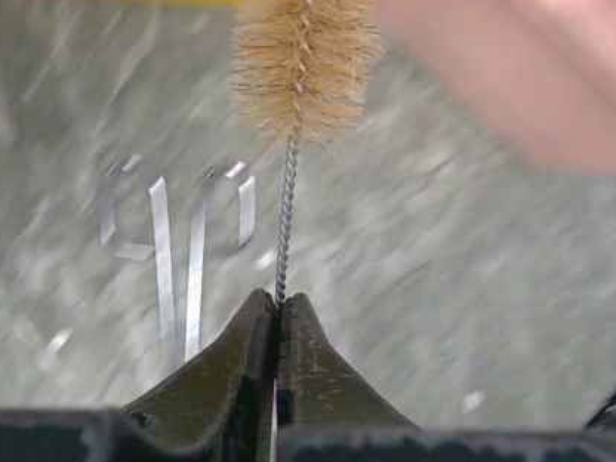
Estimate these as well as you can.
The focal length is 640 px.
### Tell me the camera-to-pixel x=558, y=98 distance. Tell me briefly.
31.1 cm from the camera.

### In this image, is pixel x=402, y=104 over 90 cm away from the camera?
No.

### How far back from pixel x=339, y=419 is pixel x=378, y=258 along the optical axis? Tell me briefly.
It's 29.7 cm farther away.

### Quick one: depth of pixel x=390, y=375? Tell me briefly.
Maybe 37.6 cm.

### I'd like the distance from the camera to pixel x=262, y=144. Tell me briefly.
It's about 35.0 cm away.

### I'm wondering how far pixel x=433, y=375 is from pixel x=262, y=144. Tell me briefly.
Best guess: 17.1 cm.

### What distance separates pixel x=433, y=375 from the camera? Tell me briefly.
About 38.6 cm from the camera.

